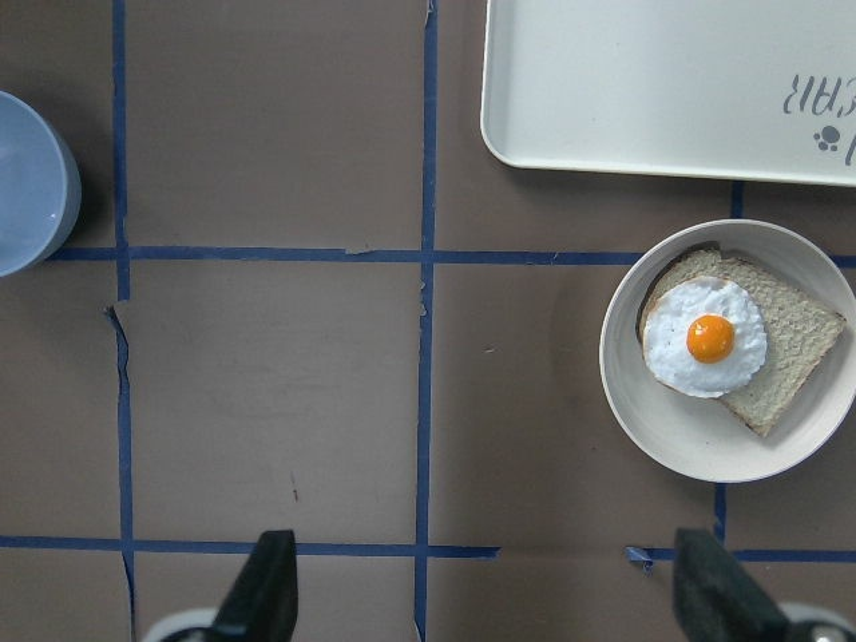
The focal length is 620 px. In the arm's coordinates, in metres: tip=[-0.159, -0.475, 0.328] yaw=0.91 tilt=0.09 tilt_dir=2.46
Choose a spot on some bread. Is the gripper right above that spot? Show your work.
Bread: at (804, 328)
Going straight down, the gripper lands at: (450, 384)
Offset right in the picture ≈ 0.266 m
Offset up in the picture ≈ 0.039 m
Picture right, in the arm's axes = (cos(yaw), sin(yaw)) = (cos(0.91), sin(0.91)) = (0.614, 0.790)
Picture up, in the arm's axes = (-sin(yaw), cos(yaw)) = (-0.790, 0.614)
Move = offset right × picture right + offset up × picture up = 0.266 × (0.614, 0.790) + 0.039 × (-0.790, 0.614) = (0.133, 0.234) m
Target = tip + move = (-0.159, -0.475) + (0.133, 0.234) = (-0.026, -0.241) m
Distance to move = √(0.133² + 0.234²) = 0.269 m
Lined up (within 0.02 m)? 0.269 ≥ 0.02, so no
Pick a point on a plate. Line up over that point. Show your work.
Plate: at (693, 435)
Going straight down, the gripper lands at: (450, 384)
Offset right in the picture ≈ 0.190 m
Offset up in the picture ≈ -0.045 m
Picture right, in the arm's axes = (cos(yaw), sin(yaw)) = (cos(0.91), sin(0.91)) = (0.614, 0.790)
Picture up, in the arm's axes = (-sin(yaw), cos(yaw)) = (-0.790, 0.614)
Move = offset right × picture right + offset up × picture up = 0.190 × (0.614, 0.790) + (-0.045) × (-0.790, 0.614) = (0.152, 0.122) m
Target = tip + move = (-0.159, -0.475) + (0.152, 0.122) = (-0.007, -0.353) m
Distance to move = √(0.152² + 0.122²) = 0.195 m
Lined up to begin with (within 0.02 m)? 0.195 ≥ 0.02, so no
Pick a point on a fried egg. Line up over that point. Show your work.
Fried egg: at (702, 335)
Going straight down, the gripper lands at: (450, 384)
Offset right in the picture ≈ 0.184 m
Offset up in the picture ≈ 0.037 m
Picture right, in the arm's axes = (cos(yaw), sin(yaw)) = (cos(0.91), sin(0.91)) = (0.614, 0.790)
Picture up, in the arm's axes = (-sin(yaw), cos(yaw)) = (-0.790, 0.614)
Move = offset right × picture right + offset up × picture up = 0.184 × (0.614, 0.790) + 0.037 × (-0.790, 0.614) = (0.084, 0.168) m
Target = tip + move = (-0.159, -0.475) + (0.084, 0.168) = (-0.075, -0.307) m
Distance to move = √(0.084² + 0.168²) = 0.188 m
Lined up to begin with (within 0.02 m)? 0.188 ≥ 0.02, so no
